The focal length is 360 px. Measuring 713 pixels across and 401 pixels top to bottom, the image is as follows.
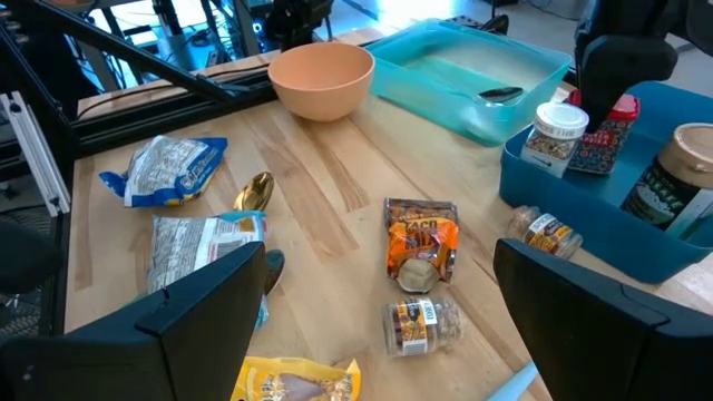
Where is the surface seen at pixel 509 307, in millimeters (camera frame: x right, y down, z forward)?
(43, 30, 99)

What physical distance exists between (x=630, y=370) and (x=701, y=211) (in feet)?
1.074

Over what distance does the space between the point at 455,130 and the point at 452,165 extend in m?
0.072

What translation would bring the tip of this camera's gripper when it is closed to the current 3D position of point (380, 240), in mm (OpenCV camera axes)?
(16, 26, 267)

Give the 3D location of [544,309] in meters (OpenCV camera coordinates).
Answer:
(0.044, 0.026, 0.084)

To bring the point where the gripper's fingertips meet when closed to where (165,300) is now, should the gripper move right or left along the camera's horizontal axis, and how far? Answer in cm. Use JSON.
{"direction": "left", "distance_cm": 4.7}

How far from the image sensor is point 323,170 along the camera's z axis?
1.504ft

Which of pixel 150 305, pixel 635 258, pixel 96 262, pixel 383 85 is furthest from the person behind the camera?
pixel 383 85

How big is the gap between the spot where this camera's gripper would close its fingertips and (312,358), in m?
0.220

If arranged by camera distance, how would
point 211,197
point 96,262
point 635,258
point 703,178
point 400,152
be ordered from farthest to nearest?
point 400,152 → point 211,197 → point 96,262 → point 635,258 → point 703,178

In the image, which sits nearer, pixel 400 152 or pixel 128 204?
pixel 128 204

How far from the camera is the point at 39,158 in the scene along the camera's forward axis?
0.423m

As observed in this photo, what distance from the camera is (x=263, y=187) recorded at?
40.1 cm

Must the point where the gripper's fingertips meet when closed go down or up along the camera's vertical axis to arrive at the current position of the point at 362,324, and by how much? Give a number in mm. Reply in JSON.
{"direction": "down", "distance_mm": 91}

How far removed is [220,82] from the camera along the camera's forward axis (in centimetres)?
57.5

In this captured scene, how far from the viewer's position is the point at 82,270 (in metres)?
0.364

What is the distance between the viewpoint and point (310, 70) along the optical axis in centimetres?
56.6

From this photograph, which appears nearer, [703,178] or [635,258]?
[703,178]

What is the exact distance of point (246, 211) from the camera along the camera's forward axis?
37.5 cm

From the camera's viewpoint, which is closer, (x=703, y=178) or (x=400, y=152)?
(x=703, y=178)

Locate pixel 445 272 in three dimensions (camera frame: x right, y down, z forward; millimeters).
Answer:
(77, 65, 312)

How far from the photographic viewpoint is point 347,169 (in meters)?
0.458

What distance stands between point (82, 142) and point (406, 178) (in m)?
0.447

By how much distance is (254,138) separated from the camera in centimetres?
51.6

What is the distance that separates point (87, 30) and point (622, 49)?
0.550m

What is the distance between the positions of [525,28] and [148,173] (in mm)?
3286

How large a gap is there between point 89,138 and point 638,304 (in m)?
0.622
